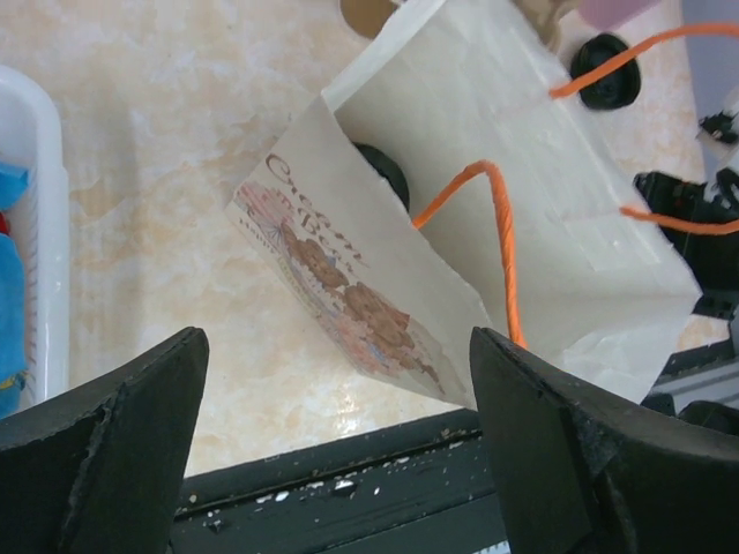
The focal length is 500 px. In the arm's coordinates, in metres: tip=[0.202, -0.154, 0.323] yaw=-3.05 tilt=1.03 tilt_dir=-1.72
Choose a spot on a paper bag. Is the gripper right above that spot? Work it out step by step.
Paper bag: at (439, 98)
Going straight down, the gripper lands at: (206, 337)
Offset right in the image ≈ 0.112 m
Offset up in the image ≈ 0.147 m
Image right, in the arm's axes = (cos(yaw), sin(yaw)) = (cos(-3.05), sin(-3.05)) = (-0.996, -0.091)
Image up, in the arm's axes = (-sin(yaw), cos(yaw)) = (0.091, -0.996)
Move = offset right × image right + offset up × image up = 0.112 × (-0.996, -0.091) + 0.147 × (0.091, -0.996) = (-0.098, -0.157) m
New position = tip + move = (0.202, -0.154) + (-0.098, -0.157) = (0.104, -0.311) m
Distance to move = √((-0.098)² + (-0.157)²) = 0.185 m
Lined up (within 0.02 m)? 0.185 ≥ 0.02, so no
